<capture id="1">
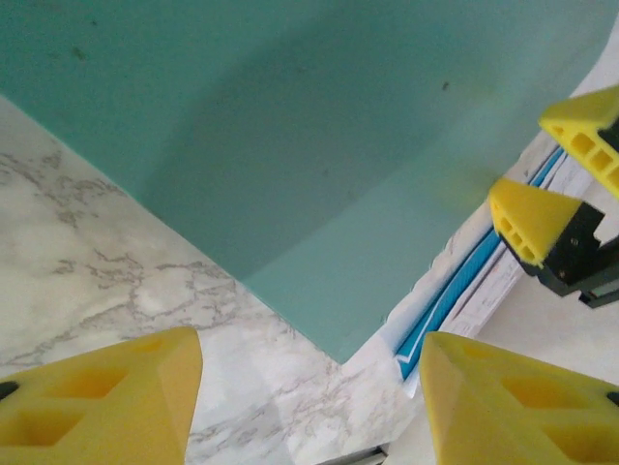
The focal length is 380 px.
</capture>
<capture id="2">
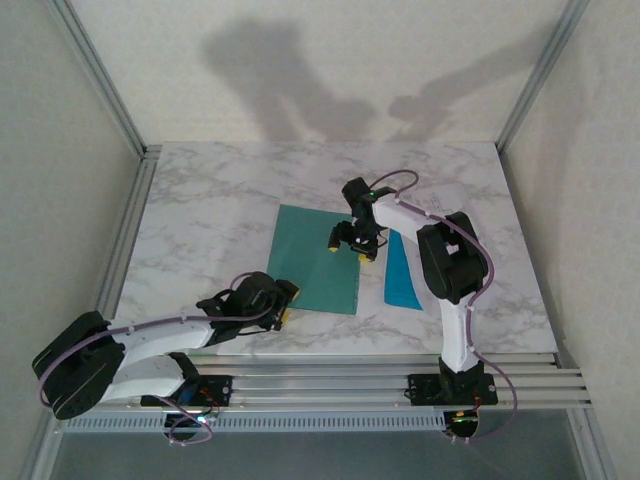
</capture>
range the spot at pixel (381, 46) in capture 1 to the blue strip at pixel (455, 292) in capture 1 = 0.285 metres.
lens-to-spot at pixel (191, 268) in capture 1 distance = 0.108 metres.
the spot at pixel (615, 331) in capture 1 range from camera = 0.607 metres.
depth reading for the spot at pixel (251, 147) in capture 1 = 0.099 metres.
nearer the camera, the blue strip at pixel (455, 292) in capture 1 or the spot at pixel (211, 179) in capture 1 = The spot at pixel (211, 179) in capture 1.
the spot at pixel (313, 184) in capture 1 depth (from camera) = 0.125 metres.
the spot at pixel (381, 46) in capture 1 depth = 0.113 metres.
